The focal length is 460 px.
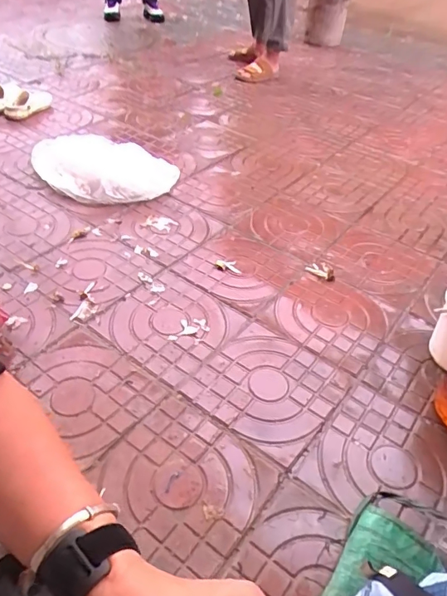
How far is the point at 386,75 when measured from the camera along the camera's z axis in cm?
205.7

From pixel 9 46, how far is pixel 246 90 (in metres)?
1.191

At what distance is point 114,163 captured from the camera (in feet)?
4.996

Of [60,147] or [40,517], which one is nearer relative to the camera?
[40,517]

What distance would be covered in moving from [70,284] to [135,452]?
53.4 centimetres

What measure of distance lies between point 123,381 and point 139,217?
63.9 cm

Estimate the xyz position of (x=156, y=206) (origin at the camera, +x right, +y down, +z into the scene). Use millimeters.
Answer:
(-226, -308, 1563)

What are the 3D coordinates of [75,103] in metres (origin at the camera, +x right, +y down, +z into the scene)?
(-0.625, -0.819, 1.960)

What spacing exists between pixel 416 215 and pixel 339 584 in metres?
1.229

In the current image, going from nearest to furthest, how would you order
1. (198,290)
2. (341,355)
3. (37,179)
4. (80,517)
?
(80,517)
(341,355)
(198,290)
(37,179)

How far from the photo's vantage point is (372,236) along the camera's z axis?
1.515 meters

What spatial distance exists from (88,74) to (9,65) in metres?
0.350

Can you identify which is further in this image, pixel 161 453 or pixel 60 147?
pixel 60 147

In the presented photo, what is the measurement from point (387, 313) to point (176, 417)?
0.658 metres

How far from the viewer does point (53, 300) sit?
4.002 ft

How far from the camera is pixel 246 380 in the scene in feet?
3.601

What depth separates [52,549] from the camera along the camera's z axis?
0.294 m

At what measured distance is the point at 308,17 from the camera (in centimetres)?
196.8

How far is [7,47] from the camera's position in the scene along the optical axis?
7.387 ft

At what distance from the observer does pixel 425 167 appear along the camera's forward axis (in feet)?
5.770

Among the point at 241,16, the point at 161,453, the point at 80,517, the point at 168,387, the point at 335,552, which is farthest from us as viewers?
the point at 241,16

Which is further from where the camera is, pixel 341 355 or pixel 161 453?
pixel 341 355

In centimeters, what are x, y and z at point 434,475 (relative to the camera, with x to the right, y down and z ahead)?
(43.6, 36.6, 95.3)
